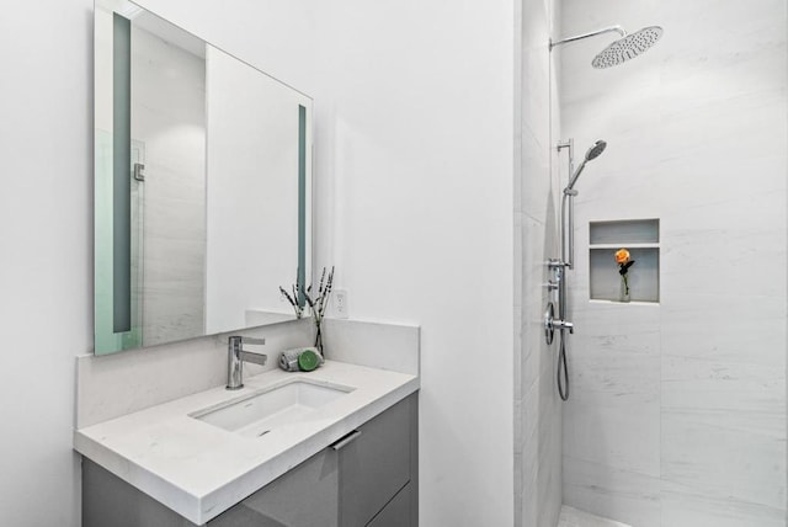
The camera is separated from the rain shower head at (618, 46) by 1.49 metres.
Edge to edge, the recessed shower niche at (638, 253) spans 0.29 metres.
From where the picture was taken, the white sink basin at (271, 406) is about 1.30 metres away.
